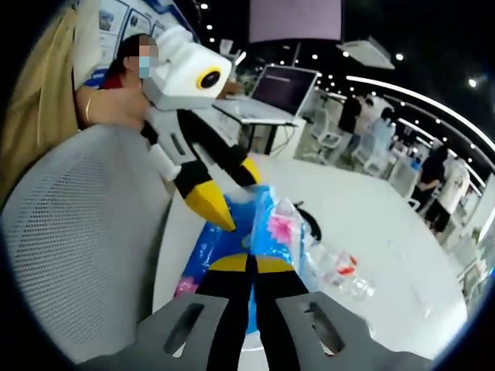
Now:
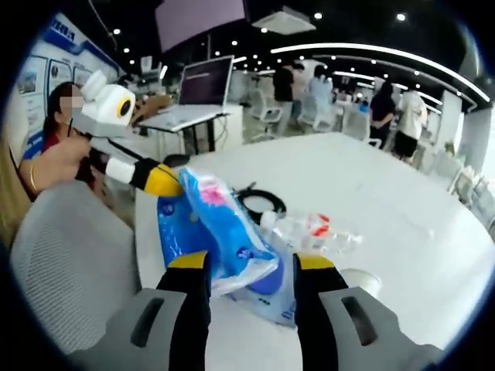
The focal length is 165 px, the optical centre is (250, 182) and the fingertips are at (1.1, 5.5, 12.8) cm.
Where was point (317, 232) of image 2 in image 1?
[343, 271]
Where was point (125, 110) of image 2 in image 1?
[210, 83]
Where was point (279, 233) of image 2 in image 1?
[309, 258]
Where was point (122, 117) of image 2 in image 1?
[204, 90]
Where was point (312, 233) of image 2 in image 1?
[338, 270]
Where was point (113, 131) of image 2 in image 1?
[188, 103]
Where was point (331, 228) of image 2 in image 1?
[355, 272]
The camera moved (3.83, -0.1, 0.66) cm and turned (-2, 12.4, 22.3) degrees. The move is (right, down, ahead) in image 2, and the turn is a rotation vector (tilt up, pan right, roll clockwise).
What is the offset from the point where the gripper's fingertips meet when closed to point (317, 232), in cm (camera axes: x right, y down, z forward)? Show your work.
Match in image 1: (343, 271)
Lens distortion: too large to triangulate
Depth ≈ 22.6 cm
Right of the camera ≈ 10.1 cm
Down from the camera ≈ 7.5 cm
From the fingertips = (right, down, depth) − fingertips = (10.1, 7.5, 22.6) − (1.1, 5.5, 12.8) = (9.0, 2.0, 9.8) cm
Would closing now pinch that exact spot? no
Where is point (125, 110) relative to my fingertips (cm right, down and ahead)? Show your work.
Match in image 1: (210, 83)
Lens distortion: too large to triangulate
Depth ≈ 14.5 cm
Right of the camera ≈ -15.5 cm
Down from the camera ≈ -8.9 cm
From the fingertips = (right, down, depth) − fingertips = (-15.5, -8.9, 14.5) − (1.1, 5.5, 12.8) = (-16.6, -14.4, 1.7) cm
Would closing now pinch that exact spot? no
